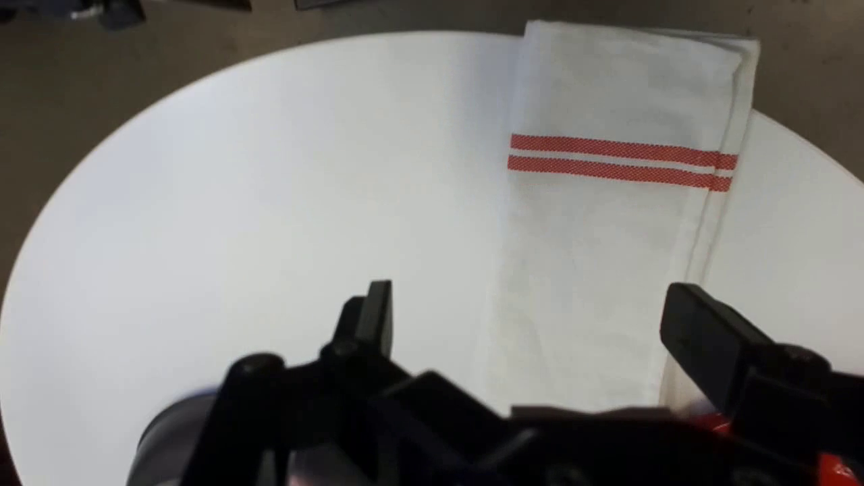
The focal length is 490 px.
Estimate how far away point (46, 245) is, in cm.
41.1
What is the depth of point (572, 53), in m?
0.308
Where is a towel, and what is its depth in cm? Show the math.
Location: (631, 105)
Edges: (506, 210), (714, 234)
Size in pixels = sqrt((714 - 506)^2 + (234 - 210)^2) = 209 px
Actual size: about 14.2 cm
Distance = focal length * actual size / size in pixels = 490 * 14.2 / 209 = 33.3 cm
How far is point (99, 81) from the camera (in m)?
1.142
